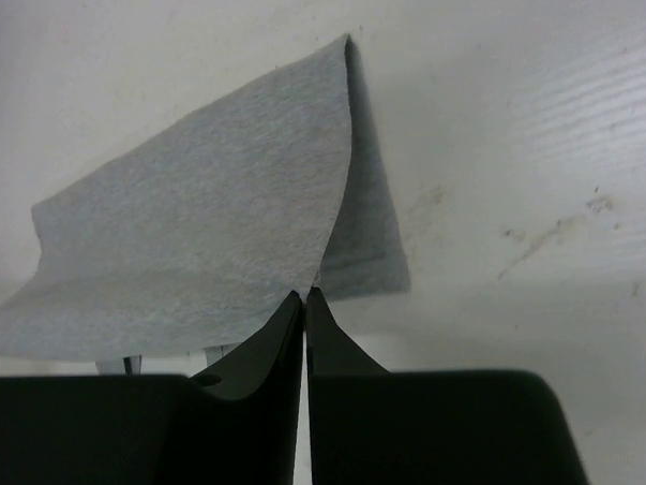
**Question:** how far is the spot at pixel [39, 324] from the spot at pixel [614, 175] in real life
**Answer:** around 16.3 inches

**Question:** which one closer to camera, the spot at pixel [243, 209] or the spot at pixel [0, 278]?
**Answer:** the spot at pixel [243, 209]

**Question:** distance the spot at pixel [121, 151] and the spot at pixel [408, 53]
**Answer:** around 10.2 inches

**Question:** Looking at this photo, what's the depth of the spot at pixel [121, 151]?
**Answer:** around 13.9 inches

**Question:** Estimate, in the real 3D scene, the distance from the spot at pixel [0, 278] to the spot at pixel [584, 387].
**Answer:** around 24.7 inches

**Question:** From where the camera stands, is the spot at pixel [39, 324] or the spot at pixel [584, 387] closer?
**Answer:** the spot at pixel [584, 387]

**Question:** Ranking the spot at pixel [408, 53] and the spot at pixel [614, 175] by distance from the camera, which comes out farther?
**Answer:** the spot at pixel [408, 53]

